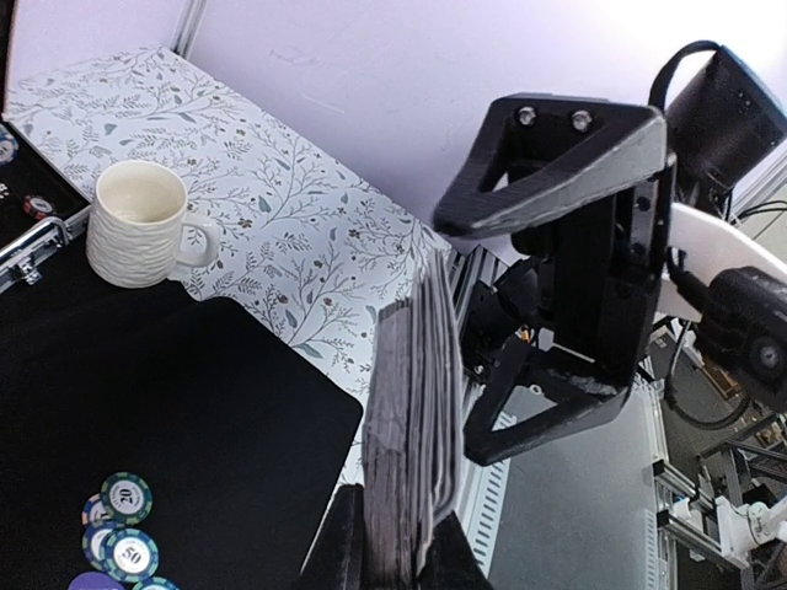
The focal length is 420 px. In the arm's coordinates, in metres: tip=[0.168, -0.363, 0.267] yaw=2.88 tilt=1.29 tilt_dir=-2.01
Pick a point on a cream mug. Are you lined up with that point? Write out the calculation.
Cream mug: at (132, 251)
Where the gripper would land, going straight down: (391, 501)
Offset right in the image ≈ -0.144 m
Offset up in the image ≈ 0.218 m
Image right, in the arm's axes = (cos(yaw), sin(yaw)) = (cos(2.88), sin(2.88)) = (-0.966, 0.259)
Image up, in the arm's axes = (-sin(yaw), cos(yaw)) = (-0.259, -0.966)
Move = offset right × image right + offset up × image up = -0.144 × (-0.966, 0.259) + 0.218 × (-0.259, -0.966) = (0.083, -0.248) m
Goal = tip + move = (0.168, -0.363) + (0.083, -0.248) = (0.251, -0.611) m
Distance to move = √(0.083² + (-0.248)²) = 0.262 m
Lined up (within 0.02 m)? 0.262 ≥ 0.02, so no
